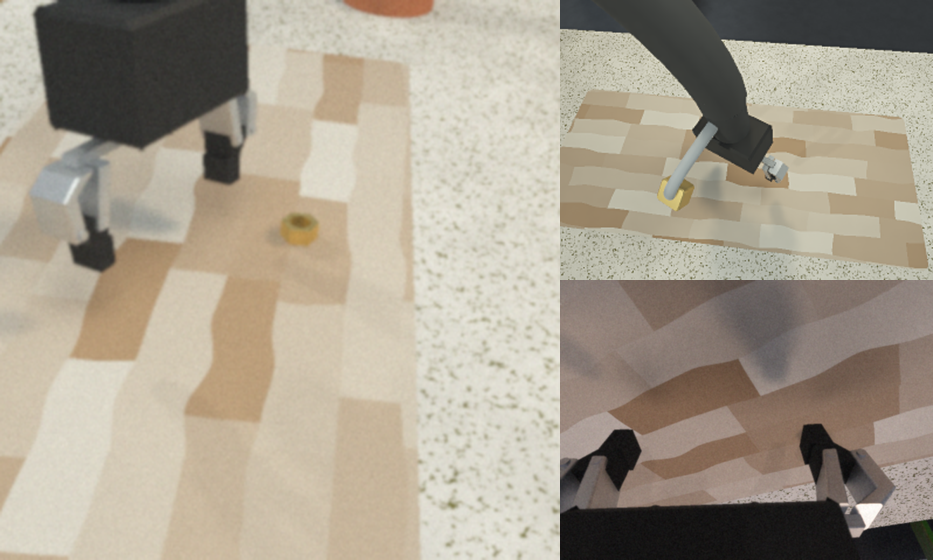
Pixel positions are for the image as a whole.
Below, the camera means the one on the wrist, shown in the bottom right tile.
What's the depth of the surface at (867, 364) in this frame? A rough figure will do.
approximately 0.14 meters
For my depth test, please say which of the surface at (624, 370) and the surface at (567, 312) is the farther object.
the surface at (624, 370)
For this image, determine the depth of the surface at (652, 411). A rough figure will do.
approximately 0.17 meters
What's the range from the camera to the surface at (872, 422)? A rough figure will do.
approximately 0.18 meters
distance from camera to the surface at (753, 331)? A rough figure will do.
approximately 0.12 meters
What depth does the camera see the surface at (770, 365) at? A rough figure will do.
approximately 0.14 meters
